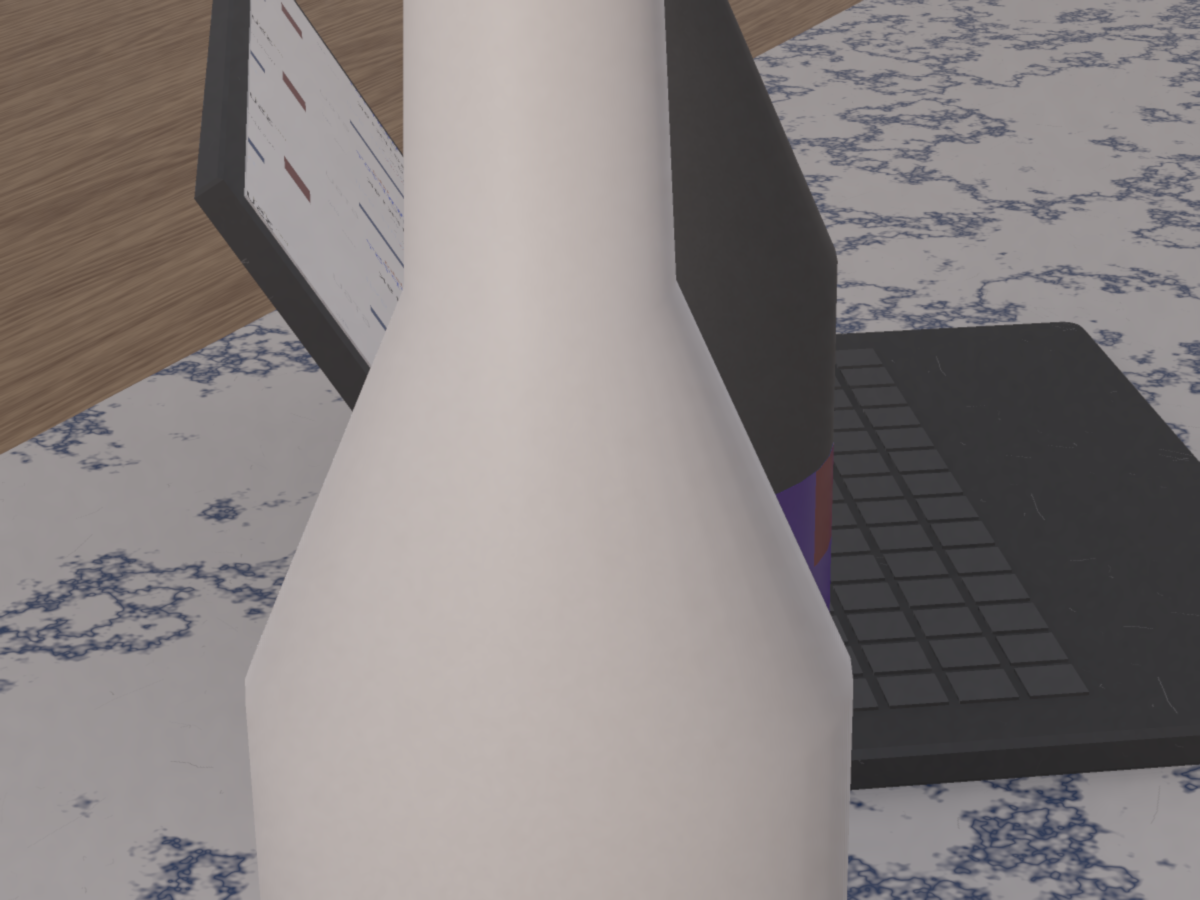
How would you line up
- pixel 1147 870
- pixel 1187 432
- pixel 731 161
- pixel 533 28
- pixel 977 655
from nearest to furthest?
pixel 533 28 → pixel 731 161 → pixel 1147 870 → pixel 977 655 → pixel 1187 432

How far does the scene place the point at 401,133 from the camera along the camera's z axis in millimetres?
3602

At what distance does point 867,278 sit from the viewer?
3.358ft

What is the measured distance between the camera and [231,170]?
58.2 centimetres

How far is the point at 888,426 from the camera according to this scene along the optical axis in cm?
84.4

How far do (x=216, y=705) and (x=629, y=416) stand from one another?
43.3 cm

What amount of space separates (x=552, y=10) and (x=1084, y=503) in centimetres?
54.3

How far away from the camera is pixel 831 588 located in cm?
73.3

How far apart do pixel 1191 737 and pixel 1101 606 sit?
0.07 m

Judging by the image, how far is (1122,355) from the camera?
3.081 ft

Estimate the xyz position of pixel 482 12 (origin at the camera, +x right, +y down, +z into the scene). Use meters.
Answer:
(-0.013, -0.047, 0.271)

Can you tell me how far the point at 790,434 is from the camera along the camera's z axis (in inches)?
17.86

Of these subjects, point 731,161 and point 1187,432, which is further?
point 1187,432

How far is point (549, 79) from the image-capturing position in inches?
10.75

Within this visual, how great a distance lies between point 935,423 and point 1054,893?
0.27 metres

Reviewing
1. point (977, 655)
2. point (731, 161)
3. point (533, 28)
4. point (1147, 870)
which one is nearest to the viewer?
point (533, 28)

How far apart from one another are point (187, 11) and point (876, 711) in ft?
12.58

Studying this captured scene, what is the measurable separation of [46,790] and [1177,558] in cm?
33.3

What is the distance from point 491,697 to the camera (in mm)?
283

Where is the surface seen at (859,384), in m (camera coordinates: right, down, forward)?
(0.090, -0.023, 0.880)

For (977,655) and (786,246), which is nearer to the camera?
(786,246)

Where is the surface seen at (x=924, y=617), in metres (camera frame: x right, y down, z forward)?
(0.092, 0.047, 0.713)

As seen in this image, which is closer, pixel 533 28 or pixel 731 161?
pixel 533 28
